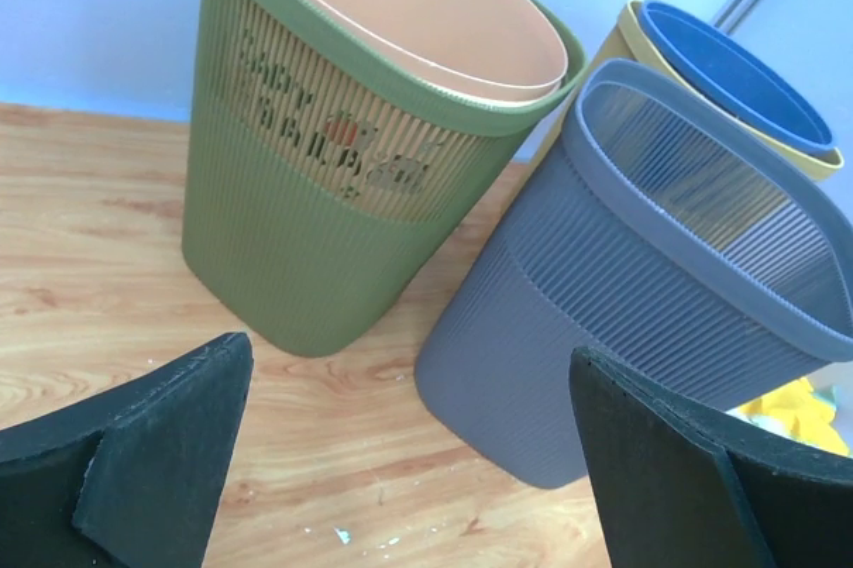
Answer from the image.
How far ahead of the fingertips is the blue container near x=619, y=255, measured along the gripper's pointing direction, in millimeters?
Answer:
149 mm
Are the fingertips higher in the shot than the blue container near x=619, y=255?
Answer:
no
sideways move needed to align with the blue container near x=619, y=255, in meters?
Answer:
right 0.124 m
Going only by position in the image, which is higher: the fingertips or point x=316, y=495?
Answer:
the fingertips
